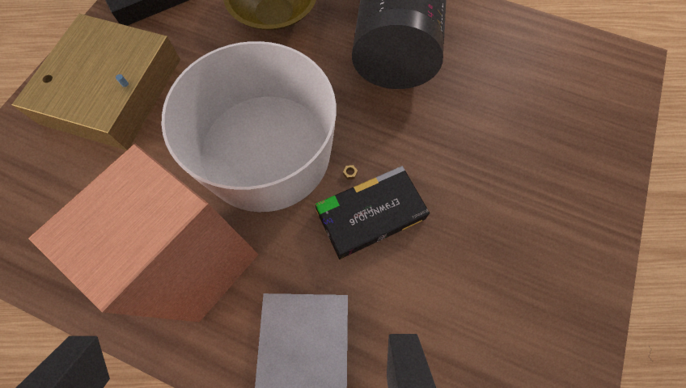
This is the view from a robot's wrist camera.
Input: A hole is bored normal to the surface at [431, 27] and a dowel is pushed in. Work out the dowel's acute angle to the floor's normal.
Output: 36°.
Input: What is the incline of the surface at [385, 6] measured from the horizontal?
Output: 24°.
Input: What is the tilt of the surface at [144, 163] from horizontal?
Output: 0°.
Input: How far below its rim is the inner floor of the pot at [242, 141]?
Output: 5 centimeters.
